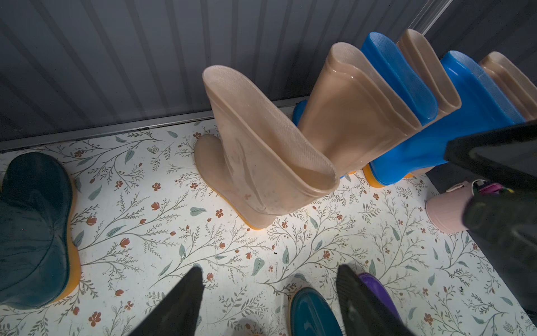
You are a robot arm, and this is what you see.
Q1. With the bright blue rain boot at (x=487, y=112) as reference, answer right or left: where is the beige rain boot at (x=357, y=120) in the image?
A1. left

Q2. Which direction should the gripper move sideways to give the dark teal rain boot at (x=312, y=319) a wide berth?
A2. left

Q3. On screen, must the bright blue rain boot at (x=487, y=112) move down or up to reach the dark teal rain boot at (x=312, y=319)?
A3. down

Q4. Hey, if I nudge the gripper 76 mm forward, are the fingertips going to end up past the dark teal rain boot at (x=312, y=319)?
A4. no

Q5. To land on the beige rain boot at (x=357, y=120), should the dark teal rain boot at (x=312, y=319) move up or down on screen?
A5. up

